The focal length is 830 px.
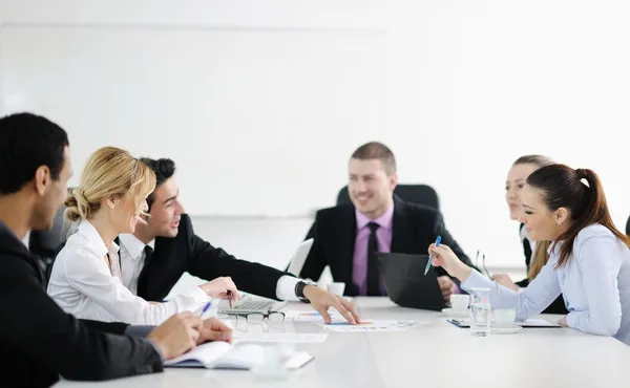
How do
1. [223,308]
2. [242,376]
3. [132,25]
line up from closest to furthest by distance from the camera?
[242,376] → [223,308] → [132,25]

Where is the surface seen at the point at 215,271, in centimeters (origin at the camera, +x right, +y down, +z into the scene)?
(-41, 32, 342)

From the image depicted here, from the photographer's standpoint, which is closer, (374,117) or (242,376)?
(242,376)

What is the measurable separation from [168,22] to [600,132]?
281cm

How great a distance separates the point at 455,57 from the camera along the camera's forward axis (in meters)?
5.26

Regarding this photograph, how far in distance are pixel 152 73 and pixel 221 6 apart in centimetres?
61

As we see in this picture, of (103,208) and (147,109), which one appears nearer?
(103,208)

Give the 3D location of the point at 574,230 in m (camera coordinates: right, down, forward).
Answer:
(0.85, 0.12, 2.72)

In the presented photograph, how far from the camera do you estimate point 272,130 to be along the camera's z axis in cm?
527

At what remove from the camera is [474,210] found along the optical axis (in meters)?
5.24

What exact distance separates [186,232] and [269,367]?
1.75 meters

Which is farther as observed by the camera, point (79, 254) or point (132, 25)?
point (132, 25)

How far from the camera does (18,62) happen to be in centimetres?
525

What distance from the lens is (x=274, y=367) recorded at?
5.76 ft

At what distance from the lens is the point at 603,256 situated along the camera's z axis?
2557 millimetres

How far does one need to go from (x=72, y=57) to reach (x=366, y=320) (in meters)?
3.26

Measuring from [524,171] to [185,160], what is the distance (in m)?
2.26

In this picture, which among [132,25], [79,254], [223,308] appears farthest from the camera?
[132,25]

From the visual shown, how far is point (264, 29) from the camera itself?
17.3 feet

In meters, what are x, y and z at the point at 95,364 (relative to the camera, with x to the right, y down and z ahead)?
(-0.45, 0.35, 1.68)

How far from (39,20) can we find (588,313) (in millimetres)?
3998

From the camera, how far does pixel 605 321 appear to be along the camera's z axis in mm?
2488

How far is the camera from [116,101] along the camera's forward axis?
5.27 metres
